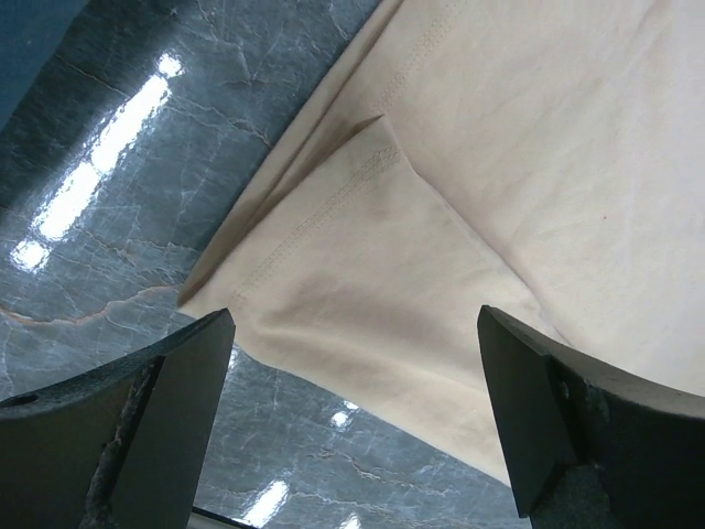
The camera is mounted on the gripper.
Q1. How far is the spot at <196, 477> located from the spot at <0, 213>? Measure in centimetres. A rough figure will do. Say it as you would aloud.
A1. thirteen centimetres

Q2. i need the depth for the spot at <520, 494>
Measure in centimetres. A rough figure will do. Say it as you would aloud.
A2. eleven centimetres

Q3. how far the spot at <164, 384> from the spot at <520, 494>
Measure in centimetres. A rough figure will do. Say it as you would aloud.
A3. nine centimetres

Q4. What distance separates the spot at <0, 213> from the camera? Measure in centimetres. A rough figure will do. Say it as you would aloud.
A4. seventeen centimetres

Q5. Say which is more distant from the camera: the spot at <196, 477> or the spot at <95, 196>.
A5. the spot at <95, 196>

Q6. Which is the far one, the spot at <164, 384> or the spot at <101, 396>?
A6. the spot at <164, 384>

Q7. I'd like to know the distance between the spot at <101, 396> and the spot at <95, 196>. Measure in centimetres. A rough figure will do. Say it as you would aloud.
A7. thirteen centimetres

Q8. What's the z-distance of the spot at <322, 284> from the camera? Measure in centimetres. A rough figure will do. Say it as you would aloud.
A8. twenty-two centimetres

